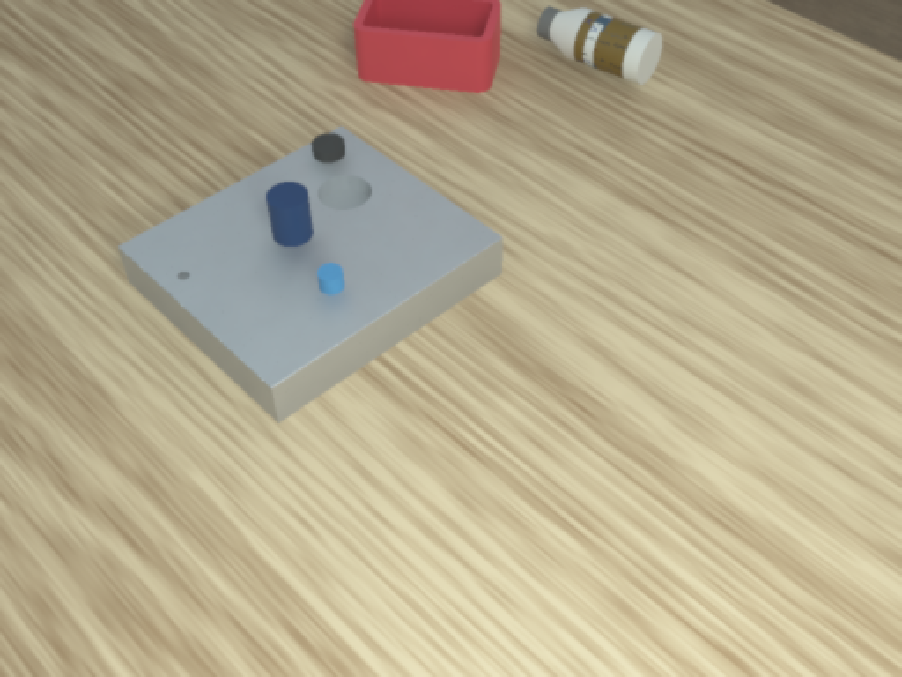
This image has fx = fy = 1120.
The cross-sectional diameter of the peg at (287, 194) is 31 mm.
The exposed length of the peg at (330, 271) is 14 mm.
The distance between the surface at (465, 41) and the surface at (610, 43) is 133 mm.
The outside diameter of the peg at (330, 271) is 18 mm.
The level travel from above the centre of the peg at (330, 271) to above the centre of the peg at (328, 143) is 156 mm.
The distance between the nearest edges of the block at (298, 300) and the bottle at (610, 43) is 238 mm.
